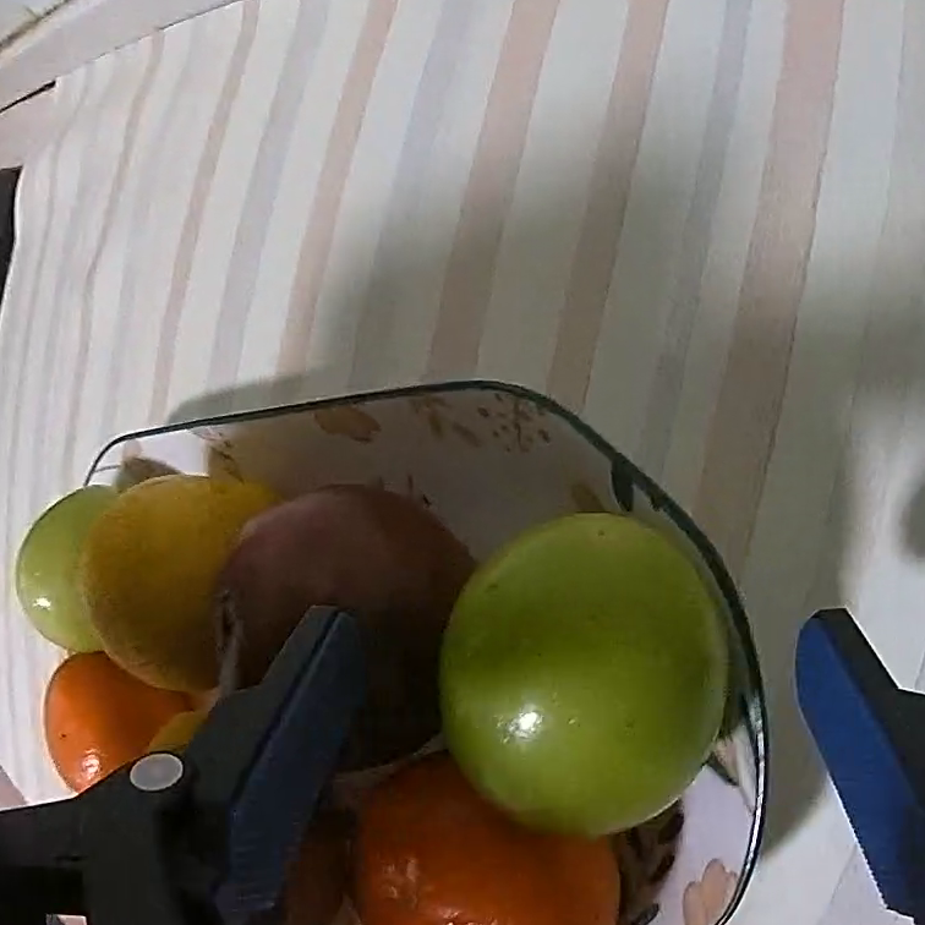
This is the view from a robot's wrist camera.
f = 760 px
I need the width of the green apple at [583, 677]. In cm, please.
Best guess: 5.0 centimeters.
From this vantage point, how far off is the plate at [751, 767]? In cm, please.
It's roughly 13.3 centimeters from the lens.
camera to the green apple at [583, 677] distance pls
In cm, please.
About 11.1 centimeters.
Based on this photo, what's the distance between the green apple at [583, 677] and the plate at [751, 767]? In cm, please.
Just about 4.8 centimeters.
